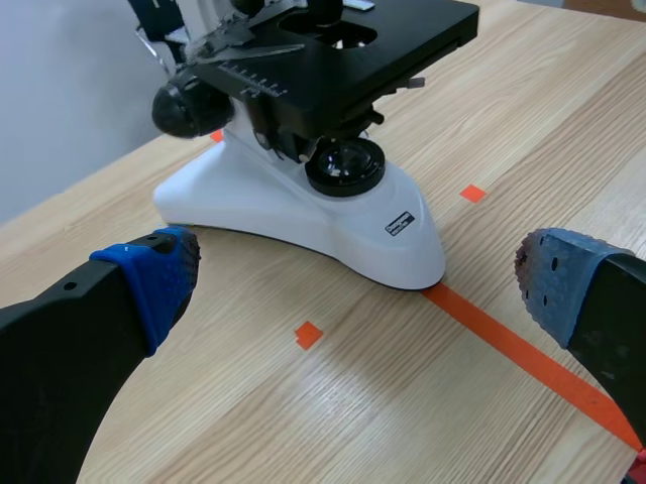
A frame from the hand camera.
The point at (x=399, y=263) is 38 millimeters above the table.
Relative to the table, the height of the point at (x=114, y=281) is 224 millimeters.
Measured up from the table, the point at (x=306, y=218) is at 56 millimeters.
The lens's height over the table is 285 millimeters.
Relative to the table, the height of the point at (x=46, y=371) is 228 millimeters.
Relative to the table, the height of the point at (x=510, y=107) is 0 millimeters.
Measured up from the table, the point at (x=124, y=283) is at 221 millimeters.
